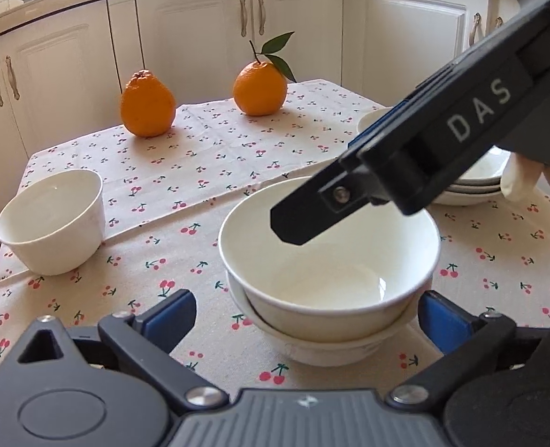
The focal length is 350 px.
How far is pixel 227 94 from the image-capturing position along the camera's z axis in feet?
3.855

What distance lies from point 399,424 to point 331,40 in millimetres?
1401

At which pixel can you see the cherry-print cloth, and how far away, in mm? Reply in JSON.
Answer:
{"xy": [217, 158], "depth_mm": 410}

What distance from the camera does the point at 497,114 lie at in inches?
2.85

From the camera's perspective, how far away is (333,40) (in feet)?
4.017

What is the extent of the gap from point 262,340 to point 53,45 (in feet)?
3.510

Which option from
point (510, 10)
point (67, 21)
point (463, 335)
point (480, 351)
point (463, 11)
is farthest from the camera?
point (67, 21)

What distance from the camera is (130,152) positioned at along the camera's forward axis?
44.1 cm

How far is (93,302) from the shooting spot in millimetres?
241

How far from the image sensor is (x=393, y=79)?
1091 millimetres

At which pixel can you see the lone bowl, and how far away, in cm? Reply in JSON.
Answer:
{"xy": [50, 222], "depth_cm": 29.0}

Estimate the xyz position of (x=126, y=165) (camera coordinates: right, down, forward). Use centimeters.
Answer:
(-19.1, -7.2, 41.5)

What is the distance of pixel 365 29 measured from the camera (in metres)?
1.107

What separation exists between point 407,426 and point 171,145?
17.75 inches

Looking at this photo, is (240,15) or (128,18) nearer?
(128,18)

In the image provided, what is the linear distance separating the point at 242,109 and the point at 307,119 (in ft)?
0.322

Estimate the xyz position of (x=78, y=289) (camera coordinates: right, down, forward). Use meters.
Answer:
(-0.162, 0.055, 0.252)

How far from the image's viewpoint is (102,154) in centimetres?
44.7

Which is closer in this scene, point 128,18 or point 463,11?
point 463,11
